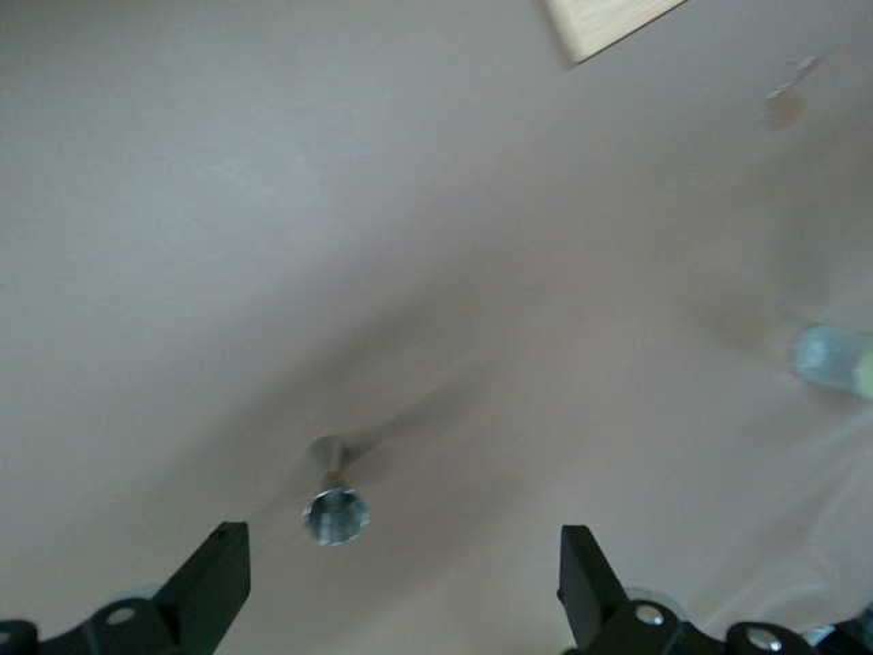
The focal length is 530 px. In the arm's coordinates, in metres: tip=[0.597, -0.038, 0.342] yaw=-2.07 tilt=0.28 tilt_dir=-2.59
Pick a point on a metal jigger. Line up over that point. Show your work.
Metal jigger: at (337, 515)
Spot straight below the gripper: (337, 320)
Gap right in the picture ≈ -0.016 m
Gap up in the picture ≈ -0.131 m
Picture right, in the arm's axes = (cos(yaw), sin(yaw)) = (cos(-2.07), sin(-2.07)) = (-0.479, -0.878)
Picture up, in the arm's axes = (-sin(yaw), cos(yaw)) = (0.878, -0.479)
Move = gap right * picture right + gap up * picture up = -0.016 * (-0.479, -0.878) + (-0.131) * (0.878, -0.479) = (-0.107, 0.077) m
Goal = tip + move = (0.597, -0.038) + (-0.107, 0.077) = (0.490, 0.039) m
Length of the move = sqrt((-0.107)^2 + 0.077^2) = 0.132 m
Lined up to begin with (within 0.02 m)? 0.132 >= 0.02, so no
